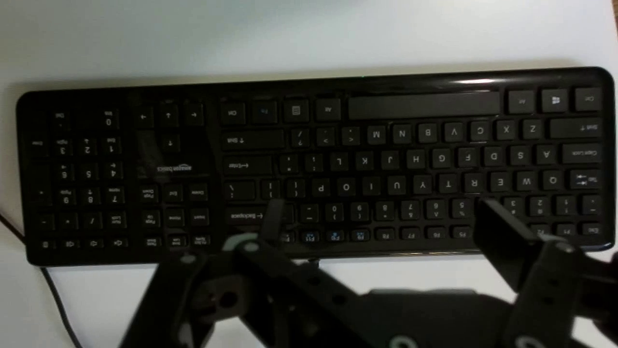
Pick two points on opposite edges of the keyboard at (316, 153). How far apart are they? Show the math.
Physical size ≈ 13.5 cm
Edges: (314, 79), (319, 257)
Apparent size = √((319 - 314)² + (257 - 79)²) = 178 px
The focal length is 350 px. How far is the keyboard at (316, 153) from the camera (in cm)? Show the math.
Depth = focal length · physical size / apparent size = 350 · 13.5 / 178 = 26.5 cm
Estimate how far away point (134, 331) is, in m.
0.081
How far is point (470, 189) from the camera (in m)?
0.261
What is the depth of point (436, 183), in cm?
26.5
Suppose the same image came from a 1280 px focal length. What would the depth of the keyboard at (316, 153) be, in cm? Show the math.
Depth = focal length · physical size / apparent size = 1280 · 13.5 / 178 = 97.1 cm
